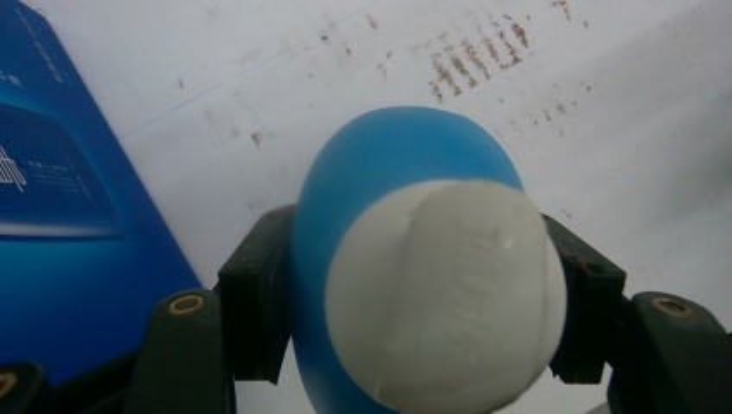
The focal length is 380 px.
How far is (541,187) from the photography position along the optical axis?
24.1 cm

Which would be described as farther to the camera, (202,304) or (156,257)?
(156,257)

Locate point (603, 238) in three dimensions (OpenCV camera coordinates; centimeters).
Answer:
(15.5, 2.0, 24.3)

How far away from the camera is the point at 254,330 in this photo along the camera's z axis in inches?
2.85

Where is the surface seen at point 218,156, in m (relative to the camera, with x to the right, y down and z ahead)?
(-0.093, -0.032, 0.234)

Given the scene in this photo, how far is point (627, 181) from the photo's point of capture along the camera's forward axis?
9.57 inches

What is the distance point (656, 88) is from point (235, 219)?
0.935 feet

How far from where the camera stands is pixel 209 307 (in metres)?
0.068

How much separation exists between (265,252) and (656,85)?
0.924ft

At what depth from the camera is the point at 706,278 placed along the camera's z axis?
246 millimetres

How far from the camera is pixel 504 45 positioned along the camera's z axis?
239 mm

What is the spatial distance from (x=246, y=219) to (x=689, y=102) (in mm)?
297

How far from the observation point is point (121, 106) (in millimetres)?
232

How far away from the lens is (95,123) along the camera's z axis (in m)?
0.216

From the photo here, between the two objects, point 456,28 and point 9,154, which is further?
point 456,28

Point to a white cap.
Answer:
(444, 299)

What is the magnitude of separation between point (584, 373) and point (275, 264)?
6.9 cm

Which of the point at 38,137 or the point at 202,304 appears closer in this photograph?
the point at 202,304
